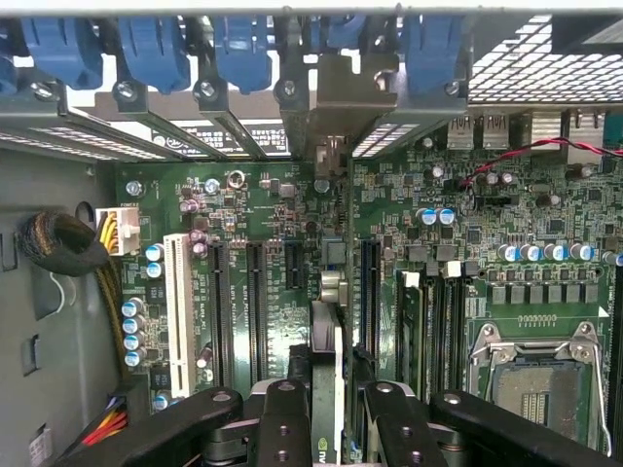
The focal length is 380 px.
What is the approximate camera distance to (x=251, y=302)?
21.0 centimetres

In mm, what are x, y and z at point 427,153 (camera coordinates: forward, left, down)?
(203, -62, -45)

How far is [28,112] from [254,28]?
0.06 meters

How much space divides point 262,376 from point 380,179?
4.97 inches

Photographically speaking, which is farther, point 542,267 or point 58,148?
point 542,267

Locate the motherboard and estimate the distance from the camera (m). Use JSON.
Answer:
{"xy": [293, 244], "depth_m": 0.205}

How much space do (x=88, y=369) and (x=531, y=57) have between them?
225 millimetres

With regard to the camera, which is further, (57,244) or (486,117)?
(486,117)

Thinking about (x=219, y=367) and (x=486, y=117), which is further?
(x=219, y=367)

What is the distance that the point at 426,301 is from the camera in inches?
8.30

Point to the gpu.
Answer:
[326,390]

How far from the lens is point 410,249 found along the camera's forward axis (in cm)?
20.7

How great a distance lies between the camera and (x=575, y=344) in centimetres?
21.2

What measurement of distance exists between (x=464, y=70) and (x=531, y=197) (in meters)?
0.14

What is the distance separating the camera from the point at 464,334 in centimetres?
21.5

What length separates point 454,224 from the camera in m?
0.21

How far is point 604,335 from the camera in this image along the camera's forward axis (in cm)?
21.7

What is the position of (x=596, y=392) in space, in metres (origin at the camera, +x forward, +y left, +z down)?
(0.217, -0.164, 0.089)

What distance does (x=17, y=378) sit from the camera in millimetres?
144
